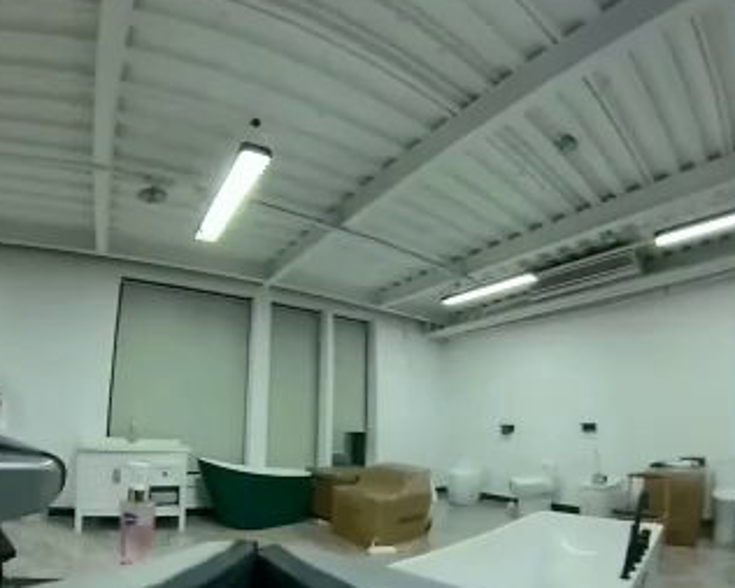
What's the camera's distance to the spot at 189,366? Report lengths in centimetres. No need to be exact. 350 cm.
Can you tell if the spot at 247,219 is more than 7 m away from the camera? Nope.
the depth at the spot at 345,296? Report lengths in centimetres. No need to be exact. 485 cm.
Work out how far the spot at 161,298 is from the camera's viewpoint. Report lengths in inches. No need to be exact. 138 in.
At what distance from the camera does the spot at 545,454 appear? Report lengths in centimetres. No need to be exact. 445 cm.
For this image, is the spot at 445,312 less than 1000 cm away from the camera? Yep.
